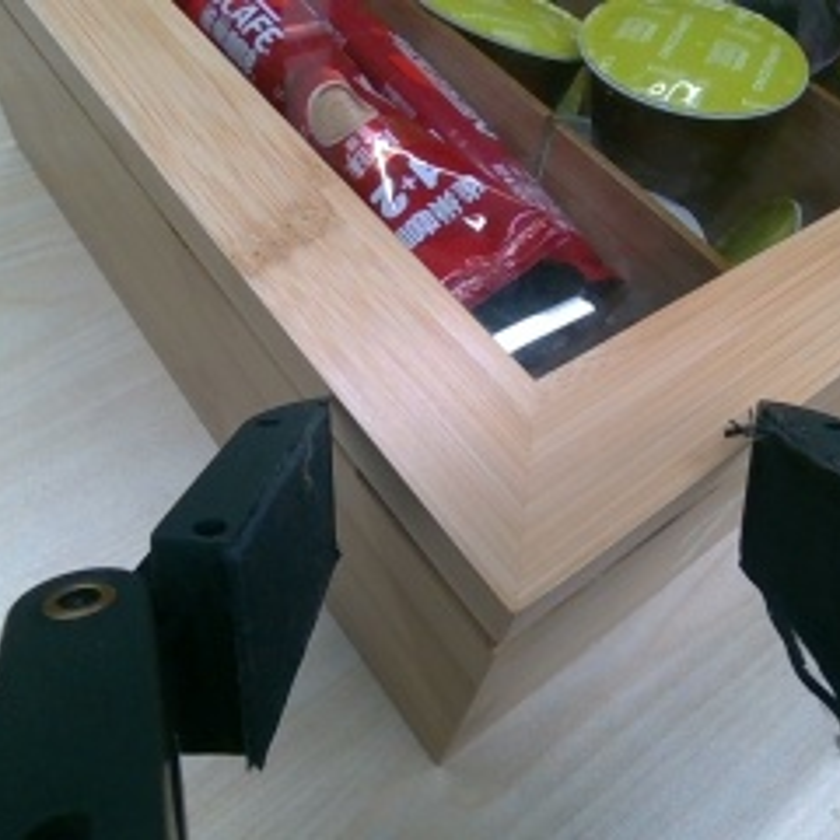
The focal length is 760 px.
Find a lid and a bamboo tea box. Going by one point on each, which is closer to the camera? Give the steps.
Lid: at (694, 57), depth ≈ 17.0 cm
Bamboo tea box: at (533, 456), depth ≈ 9.8 cm
Compare the depths: 9.8 < 17.0
Closer: bamboo tea box
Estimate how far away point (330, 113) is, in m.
0.14
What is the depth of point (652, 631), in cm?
17.9
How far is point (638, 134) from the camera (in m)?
0.17
